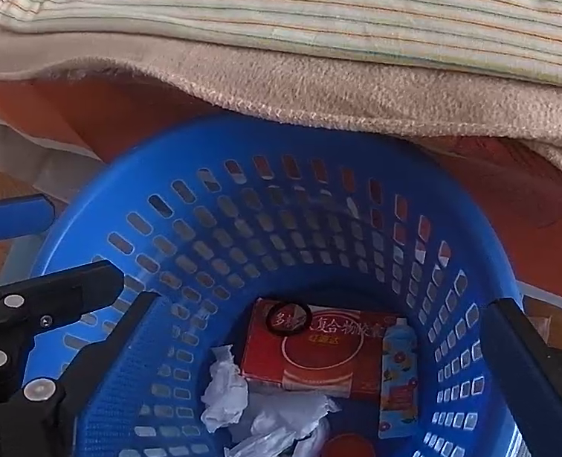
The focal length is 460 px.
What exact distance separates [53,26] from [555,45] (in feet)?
0.841

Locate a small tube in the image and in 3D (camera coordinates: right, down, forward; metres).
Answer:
[399, 380], at (0.098, 0.131, 0.366)

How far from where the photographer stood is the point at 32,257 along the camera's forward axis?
0.568 metres

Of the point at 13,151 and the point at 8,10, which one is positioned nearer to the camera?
the point at 8,10

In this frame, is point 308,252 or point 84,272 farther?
point 308,252

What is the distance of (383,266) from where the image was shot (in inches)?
13.26

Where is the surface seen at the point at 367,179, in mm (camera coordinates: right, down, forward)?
(46, -26, 241)

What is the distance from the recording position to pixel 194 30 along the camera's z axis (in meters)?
0.186

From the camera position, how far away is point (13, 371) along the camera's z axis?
103mm

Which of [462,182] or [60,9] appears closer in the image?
[462,182]

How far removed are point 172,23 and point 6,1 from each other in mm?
166

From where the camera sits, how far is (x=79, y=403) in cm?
7.4

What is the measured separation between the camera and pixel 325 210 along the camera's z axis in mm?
305

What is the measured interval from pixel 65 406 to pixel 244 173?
0.706ft

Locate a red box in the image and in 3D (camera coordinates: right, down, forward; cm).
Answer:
[311, 351], at (2.6, 11.0, 39.8)

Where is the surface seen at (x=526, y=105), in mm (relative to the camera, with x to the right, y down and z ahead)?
(84, -41, 136)

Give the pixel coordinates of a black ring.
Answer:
(287, 318)

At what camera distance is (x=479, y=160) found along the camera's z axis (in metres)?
0.160

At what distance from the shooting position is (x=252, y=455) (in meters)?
0.354

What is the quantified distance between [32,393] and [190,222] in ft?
0.767
